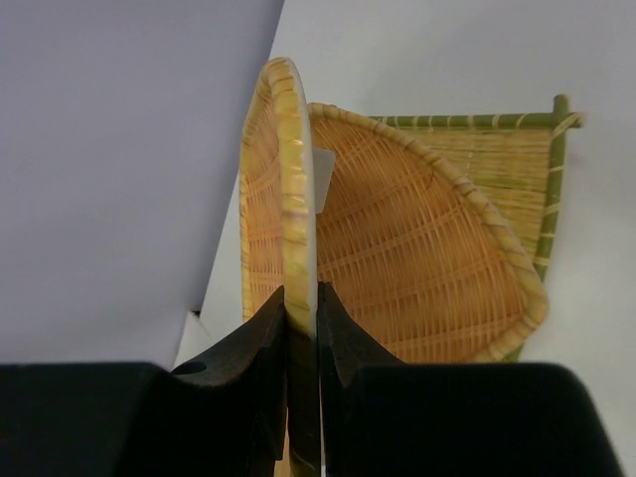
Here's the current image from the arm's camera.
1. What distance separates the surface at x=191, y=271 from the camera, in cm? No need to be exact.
65 centimetres.
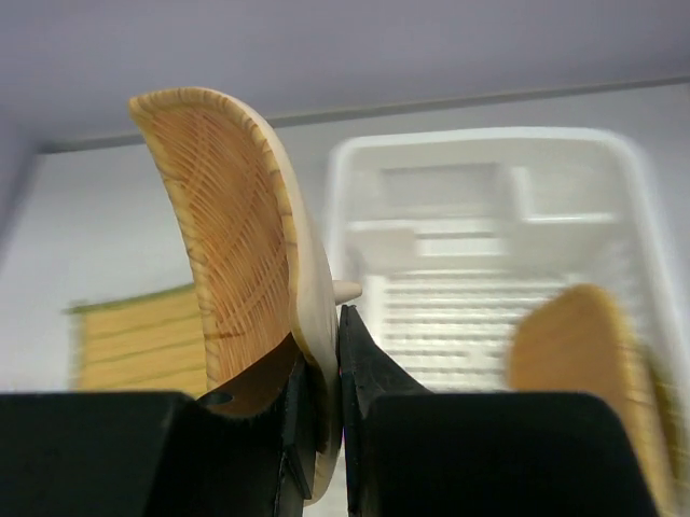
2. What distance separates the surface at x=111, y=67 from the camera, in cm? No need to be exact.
64 centimetres.
